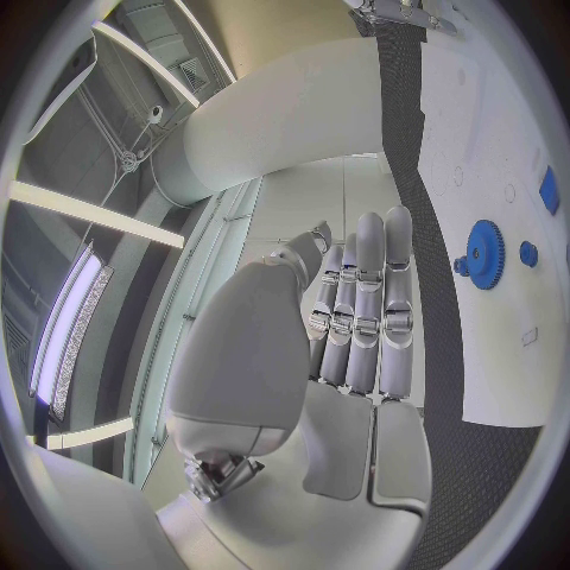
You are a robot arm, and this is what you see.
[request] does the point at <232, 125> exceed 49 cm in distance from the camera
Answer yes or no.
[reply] yes
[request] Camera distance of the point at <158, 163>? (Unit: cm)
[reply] Estimated at 122.1 cm.
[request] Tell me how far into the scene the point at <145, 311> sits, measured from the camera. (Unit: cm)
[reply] Estimated at 139.2 cm.
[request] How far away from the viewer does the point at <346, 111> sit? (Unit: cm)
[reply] 75.9 cm, roughly.
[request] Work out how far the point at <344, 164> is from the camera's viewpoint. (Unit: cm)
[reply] I'd estimate 163.0 cm.
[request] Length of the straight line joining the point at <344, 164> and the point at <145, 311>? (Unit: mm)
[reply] It's about 2650 mm.
